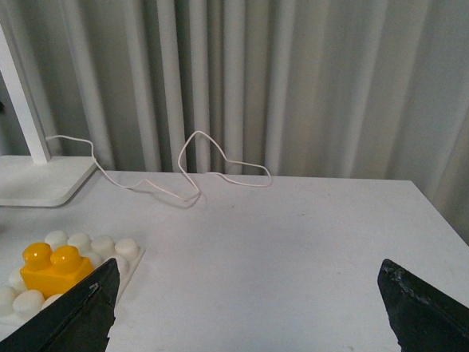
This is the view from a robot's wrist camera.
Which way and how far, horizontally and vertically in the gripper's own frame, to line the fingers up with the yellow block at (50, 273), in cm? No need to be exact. 17 cm left, then 15 cm down.
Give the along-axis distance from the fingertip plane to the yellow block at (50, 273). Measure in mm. Roughly 152 mm.
